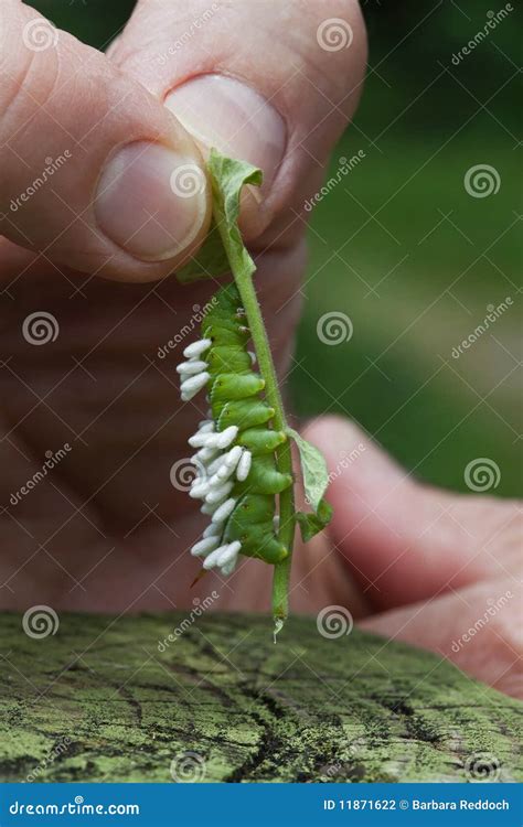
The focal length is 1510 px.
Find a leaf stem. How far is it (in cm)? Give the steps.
Location: (277, 405)
Edges: (217, 203), (280, 626)
Span in pixels = √((280 − 217)² + (626 − 203)²) = 428 px
Actual span ≈ 5.7 cm
Depth = focal length × actual span ÷ span in pixels = 1510 × 5.7 ÷ 428 = 20.1 cm
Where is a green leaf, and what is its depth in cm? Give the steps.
Location: (226, 219)
Edges: (212, 277), (235, 161)
Span in pixels = √((235 − 212)² + (277 − 161)²) = 118 px
Actual span ≈ 1.6 cm
Depth = focal length × actual span ÷ span in pixels = 1510 × 1.6 ÷ 118 = 20.5 cm
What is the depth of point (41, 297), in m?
0.264
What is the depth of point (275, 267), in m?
0.280
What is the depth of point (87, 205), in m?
0.219
